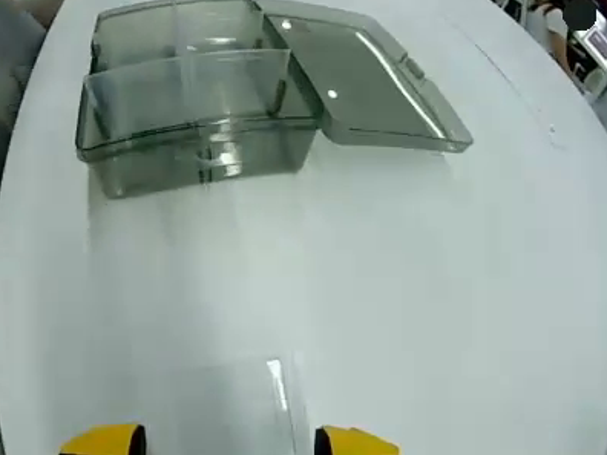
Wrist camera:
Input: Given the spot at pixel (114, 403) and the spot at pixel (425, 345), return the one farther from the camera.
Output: The spot at pixel (425, 345) is further.
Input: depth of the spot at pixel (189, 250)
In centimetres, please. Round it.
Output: The spot at pixel (189, 250) sits about 15 cm away.
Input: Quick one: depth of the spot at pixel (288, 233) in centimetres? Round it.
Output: 17 cm.
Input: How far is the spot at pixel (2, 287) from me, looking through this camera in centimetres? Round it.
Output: Maybe 12 cm.
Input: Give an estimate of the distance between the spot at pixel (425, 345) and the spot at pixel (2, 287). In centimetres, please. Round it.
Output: Approximately 23 cm.
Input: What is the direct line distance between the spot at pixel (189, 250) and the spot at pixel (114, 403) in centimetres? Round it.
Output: I'd say 8 cm.
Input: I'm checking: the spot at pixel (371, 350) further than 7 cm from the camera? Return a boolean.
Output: True
